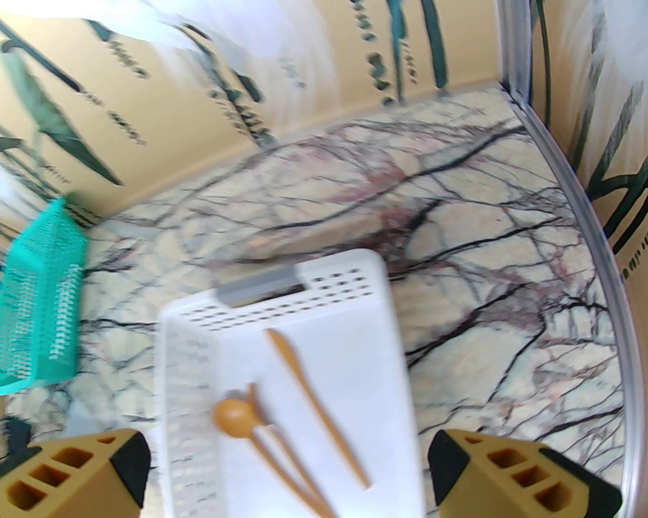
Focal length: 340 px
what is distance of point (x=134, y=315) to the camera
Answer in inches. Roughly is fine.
17 in.
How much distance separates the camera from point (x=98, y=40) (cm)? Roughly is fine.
30 cm.
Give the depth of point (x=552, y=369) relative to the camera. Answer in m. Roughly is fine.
0.22 m.
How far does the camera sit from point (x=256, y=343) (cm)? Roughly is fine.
35 cm.
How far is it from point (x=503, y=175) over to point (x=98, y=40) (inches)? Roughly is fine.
20 in.
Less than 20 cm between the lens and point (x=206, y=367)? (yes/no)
No.
